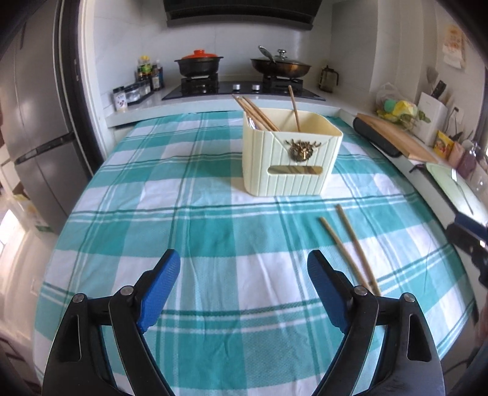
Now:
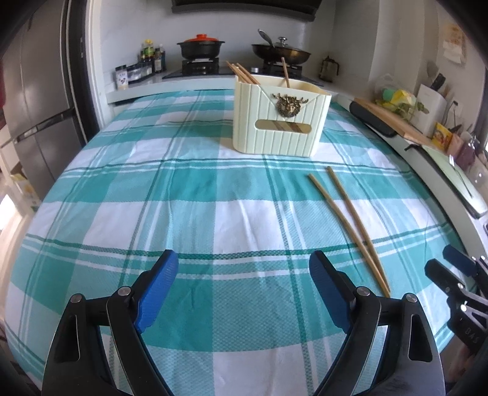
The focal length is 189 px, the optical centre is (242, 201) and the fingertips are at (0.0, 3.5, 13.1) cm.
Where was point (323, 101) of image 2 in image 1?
[335, 143]
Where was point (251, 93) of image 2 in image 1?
[264, 139]
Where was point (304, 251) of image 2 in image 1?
[317, 300]
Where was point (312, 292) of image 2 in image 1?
[324, 334]
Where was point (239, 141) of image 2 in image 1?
[251, 185]
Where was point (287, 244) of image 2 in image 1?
[303, 295]
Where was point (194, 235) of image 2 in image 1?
[220, 293]
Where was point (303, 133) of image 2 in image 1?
[315, 174]
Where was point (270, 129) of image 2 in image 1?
[282, 174]
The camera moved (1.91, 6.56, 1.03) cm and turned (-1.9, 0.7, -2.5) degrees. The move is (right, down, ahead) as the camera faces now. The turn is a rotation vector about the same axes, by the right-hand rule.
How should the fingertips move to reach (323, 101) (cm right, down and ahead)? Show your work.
Same point in image 1: (335, 143)
Lens distortion: too large to triangulate
Depth: about 25.3 cm
Right of the camera: about 13.0 cm
Down from the camera: about -16.1 cm
Offset = (right, down, depth) - fingertips = (13.0, -16.1, 25.3) - (0.0, 3.5, 13.1) = (13.0, -19.6, 12.2) cm
Would closing now pinch that exact spot? no
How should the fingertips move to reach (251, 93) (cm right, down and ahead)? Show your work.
Same point in image 1: (264, 139)
Lens distortion: too large to triangulate
Depth: about 24.6 cm
Right of the camera: about 1.3 cm
Down from the camera: about -16.0 cm
Offset = (right, down, depth) - fingertips = (1.3, -16.0, 24.6) - (0.0, 3.5, 13.1) = (1.3, -19.5, 11.5) cm
Would closing now pinch that exact spot? no
